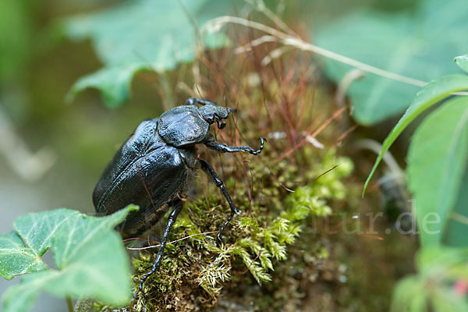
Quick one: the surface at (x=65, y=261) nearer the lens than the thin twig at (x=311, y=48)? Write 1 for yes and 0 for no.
1

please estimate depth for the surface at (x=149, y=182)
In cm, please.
About 8.1 cm

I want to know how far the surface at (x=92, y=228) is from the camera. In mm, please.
About 66 mm

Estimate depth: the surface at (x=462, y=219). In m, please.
About 0.086 m

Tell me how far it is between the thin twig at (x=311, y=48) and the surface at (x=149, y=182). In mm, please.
About 40 mm

